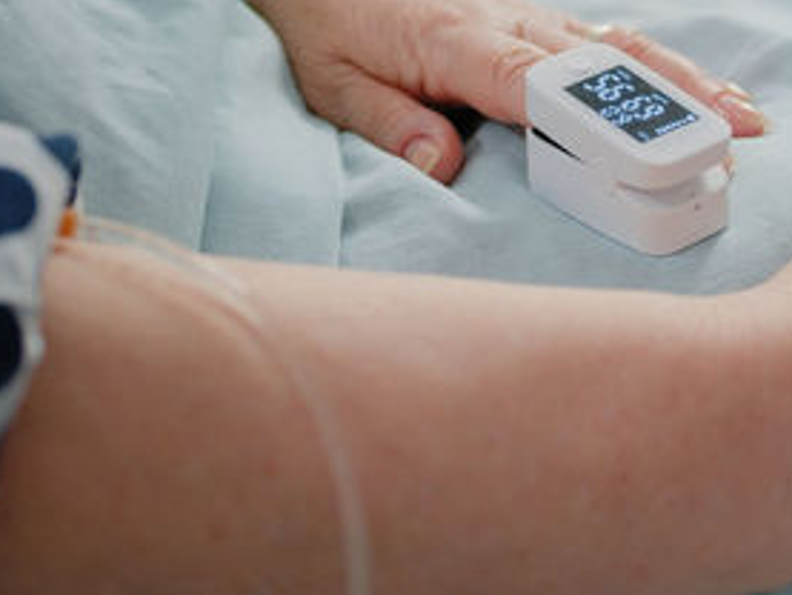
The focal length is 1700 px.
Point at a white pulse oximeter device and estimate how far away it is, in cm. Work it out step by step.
Position in the image: (624, 150)
Edge pixels: (530, 70), (719, 230)
Size in pixels = √((719 − 530)² + (230 − 70)²) = 248 px
Actual size ≈ 6.2 cm
Distance from the camera = focal length × actual size ÷ size in pixels = 1700 × 6.2 ÷ 248 = 42.5 cm
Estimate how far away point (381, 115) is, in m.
0.487
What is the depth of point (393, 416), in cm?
34.4
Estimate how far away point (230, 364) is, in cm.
33.9
